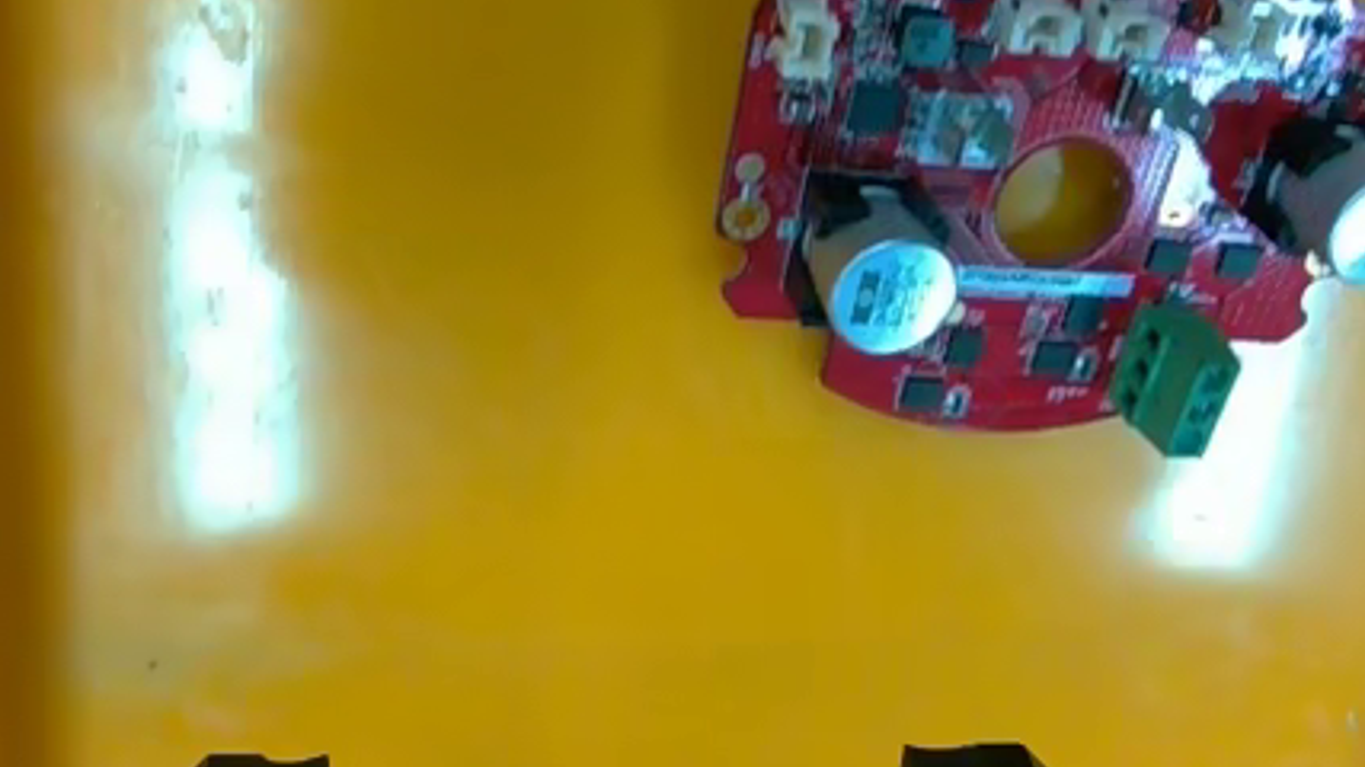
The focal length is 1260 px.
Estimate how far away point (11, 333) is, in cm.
15.8
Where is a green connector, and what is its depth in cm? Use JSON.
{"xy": [1174, 378], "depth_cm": 16.6}
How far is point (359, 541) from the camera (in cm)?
17.6
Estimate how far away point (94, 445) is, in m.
0.17
